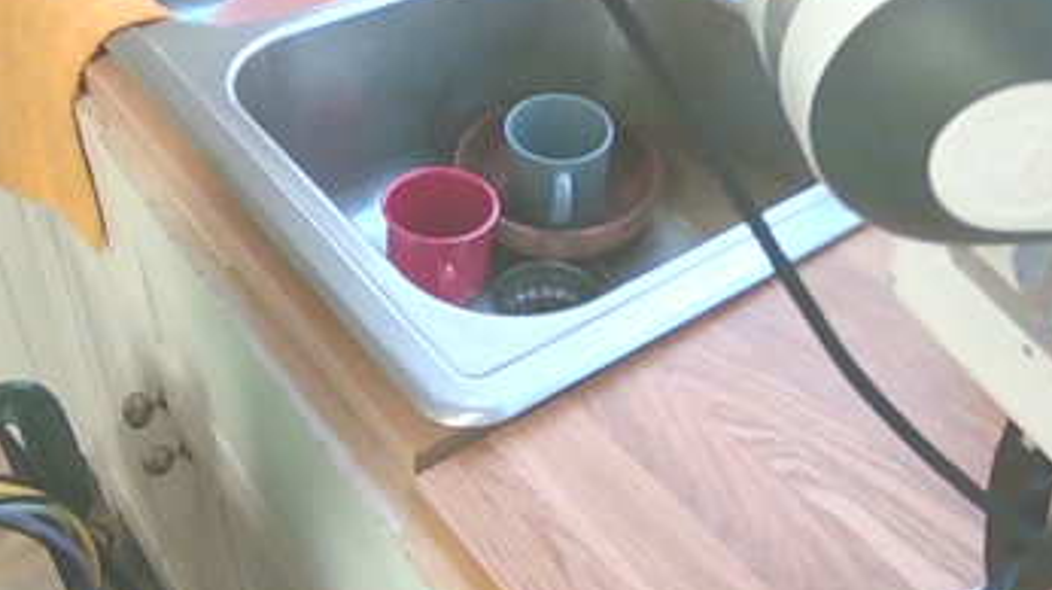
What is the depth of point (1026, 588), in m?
0.471
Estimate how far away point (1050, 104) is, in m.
0.276
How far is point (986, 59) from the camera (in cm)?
27.3
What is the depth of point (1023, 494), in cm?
45.9
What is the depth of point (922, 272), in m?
0.475
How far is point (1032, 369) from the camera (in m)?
0.426
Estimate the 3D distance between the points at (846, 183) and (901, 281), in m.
0.206
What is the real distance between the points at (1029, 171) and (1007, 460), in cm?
22.2
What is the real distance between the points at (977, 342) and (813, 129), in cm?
19.8
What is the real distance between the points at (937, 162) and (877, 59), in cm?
3.0
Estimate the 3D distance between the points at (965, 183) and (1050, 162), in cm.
2.0
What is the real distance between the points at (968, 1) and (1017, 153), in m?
0.040
